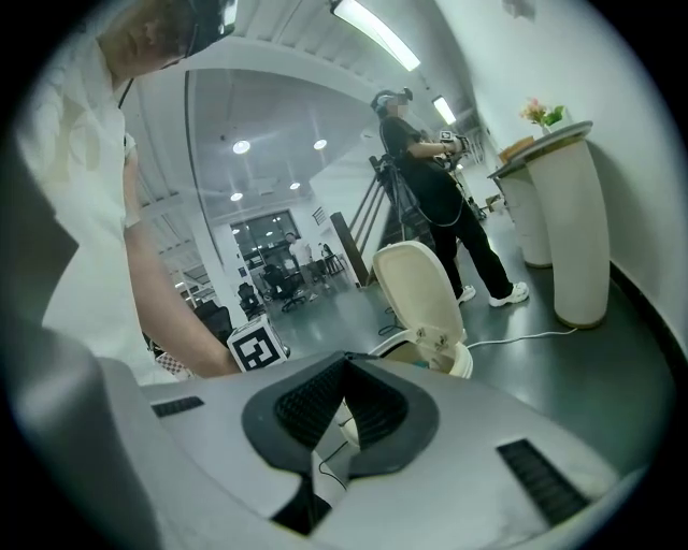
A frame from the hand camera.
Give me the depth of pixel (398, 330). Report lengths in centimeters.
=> 118 centimeters
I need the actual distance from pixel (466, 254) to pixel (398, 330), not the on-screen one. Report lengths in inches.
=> 62 inches
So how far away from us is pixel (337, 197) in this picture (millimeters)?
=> 2888 millimeters
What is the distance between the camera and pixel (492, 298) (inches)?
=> 34 inches
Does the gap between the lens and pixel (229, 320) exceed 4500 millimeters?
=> No
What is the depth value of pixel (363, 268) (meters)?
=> 2.80 meters
